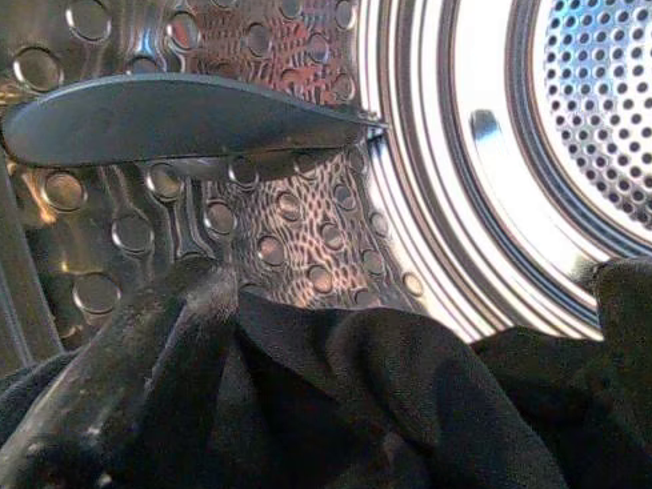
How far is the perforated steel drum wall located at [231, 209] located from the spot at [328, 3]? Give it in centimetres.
A string stretched from the perforated steel drum wall located at [231, 209] to the spot at [328, 3] would measure 18.1 centimetres.
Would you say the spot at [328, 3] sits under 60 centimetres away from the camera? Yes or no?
yes
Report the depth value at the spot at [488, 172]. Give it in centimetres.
The spot at [488, 172] lies at roughly 46.1 centimetres from the camera.
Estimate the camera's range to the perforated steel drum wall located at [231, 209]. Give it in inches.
In this image, the depth of the perforated steel drum wall located at [231, 209] is roughly 13.6 inches.
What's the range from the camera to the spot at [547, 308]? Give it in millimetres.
From where the picture was taken, the spot at [547, 308] is about 432 millimetres away.
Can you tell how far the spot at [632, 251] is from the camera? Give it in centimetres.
The z-distance from the camera to the spot at [632, 251] is 41.7 centimetres.
